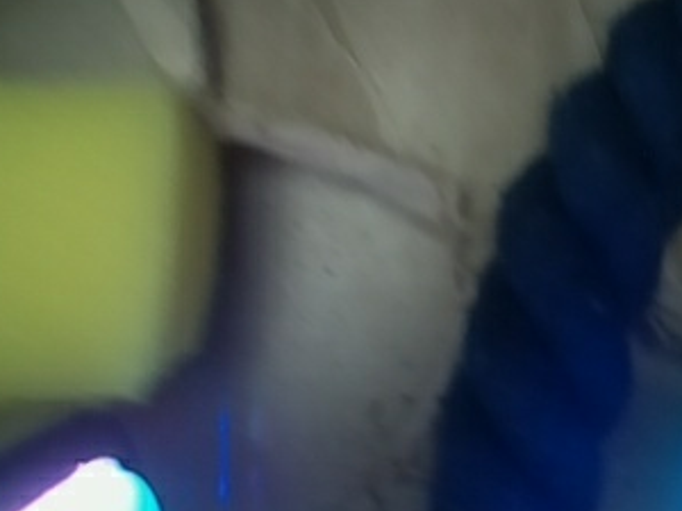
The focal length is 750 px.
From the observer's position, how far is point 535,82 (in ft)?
0.265

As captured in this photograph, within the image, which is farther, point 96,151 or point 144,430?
point 144,430

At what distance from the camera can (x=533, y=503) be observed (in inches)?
2.63

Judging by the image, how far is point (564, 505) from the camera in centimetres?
6.7

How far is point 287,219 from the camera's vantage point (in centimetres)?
8.6

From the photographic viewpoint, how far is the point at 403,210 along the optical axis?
8.4 cm

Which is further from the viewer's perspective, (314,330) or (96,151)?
(314,330)

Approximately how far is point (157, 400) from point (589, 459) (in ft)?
0.154

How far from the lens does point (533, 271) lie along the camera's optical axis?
0.068 metres

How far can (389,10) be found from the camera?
82 mm

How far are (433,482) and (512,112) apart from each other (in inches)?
1.56

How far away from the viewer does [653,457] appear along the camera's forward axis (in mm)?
81

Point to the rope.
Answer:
(564, 325)

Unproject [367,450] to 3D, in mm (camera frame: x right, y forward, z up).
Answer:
(3, 84, -22)

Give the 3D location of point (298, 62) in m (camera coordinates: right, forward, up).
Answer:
(-0.005, 0.080, 0.021)

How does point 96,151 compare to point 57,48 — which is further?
point 57,48

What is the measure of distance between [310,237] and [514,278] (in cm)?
2.6
